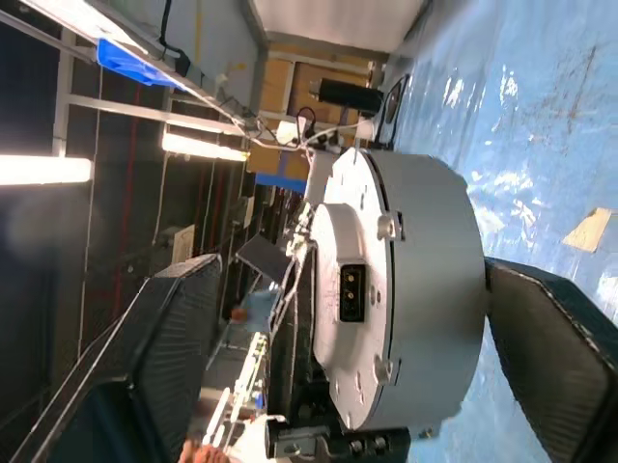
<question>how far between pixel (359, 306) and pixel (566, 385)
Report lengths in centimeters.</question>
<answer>5</answer>
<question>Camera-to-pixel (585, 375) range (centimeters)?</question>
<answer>6</answer>
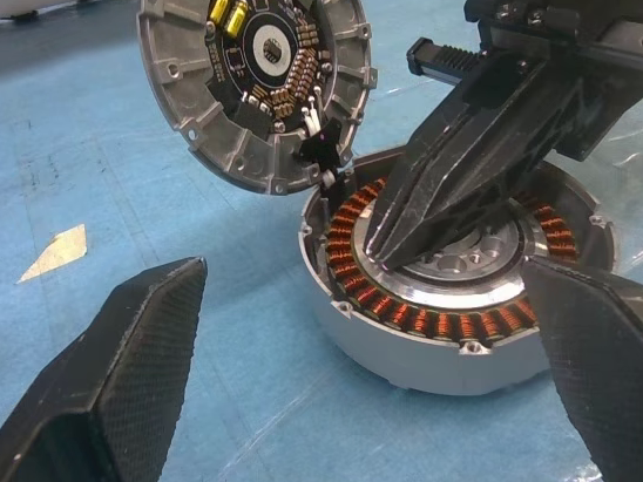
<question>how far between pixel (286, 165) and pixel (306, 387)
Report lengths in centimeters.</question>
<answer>7</answer>
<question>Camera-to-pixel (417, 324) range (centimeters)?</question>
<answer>13</answer>
